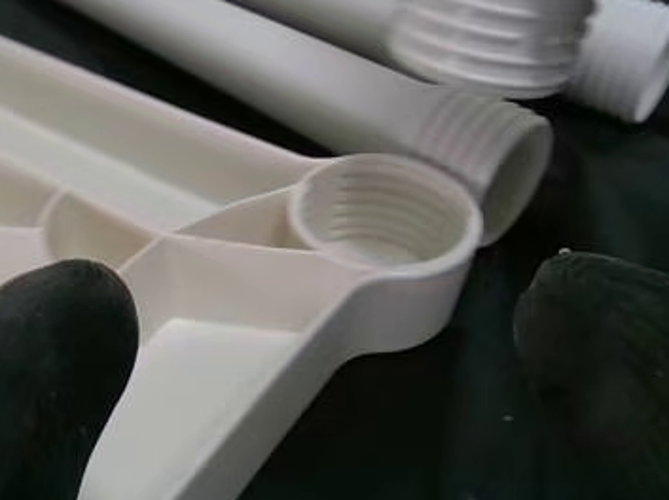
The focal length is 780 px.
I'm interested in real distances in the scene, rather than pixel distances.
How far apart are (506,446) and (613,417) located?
12.9 centimetres

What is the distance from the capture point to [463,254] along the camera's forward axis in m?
0.216

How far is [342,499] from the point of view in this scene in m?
0.190

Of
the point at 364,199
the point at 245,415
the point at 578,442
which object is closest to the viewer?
the point at 578,442

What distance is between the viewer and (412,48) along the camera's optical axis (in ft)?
0.772

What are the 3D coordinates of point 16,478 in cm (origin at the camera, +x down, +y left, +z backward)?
(1.9, 2.6, -6.2)

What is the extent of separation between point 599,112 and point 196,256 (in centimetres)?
22.0

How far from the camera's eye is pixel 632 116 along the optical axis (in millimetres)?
329

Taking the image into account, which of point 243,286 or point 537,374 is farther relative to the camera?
point 243,286

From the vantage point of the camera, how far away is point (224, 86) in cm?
28.9

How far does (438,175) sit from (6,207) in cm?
12.9

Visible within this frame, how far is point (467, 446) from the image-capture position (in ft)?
0.673

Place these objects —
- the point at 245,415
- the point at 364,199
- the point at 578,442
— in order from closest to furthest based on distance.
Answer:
the point at 578,442 < the point at 245,415 < the point at 364,199

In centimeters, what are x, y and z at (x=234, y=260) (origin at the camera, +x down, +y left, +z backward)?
(0.3, 2.6, -19.8)

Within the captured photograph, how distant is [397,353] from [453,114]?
75mm

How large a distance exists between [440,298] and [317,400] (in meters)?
0.044

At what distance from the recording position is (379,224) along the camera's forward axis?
237mm

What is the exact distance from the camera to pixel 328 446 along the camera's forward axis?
0.201 metres

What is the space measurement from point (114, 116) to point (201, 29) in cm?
6.3

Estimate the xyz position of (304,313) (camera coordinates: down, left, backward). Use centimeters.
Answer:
(1.6, 0.8, -20.2)

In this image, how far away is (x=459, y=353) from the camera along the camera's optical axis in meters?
0.231

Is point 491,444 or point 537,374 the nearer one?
point 537,374

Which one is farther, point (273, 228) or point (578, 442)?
point (273, 228)
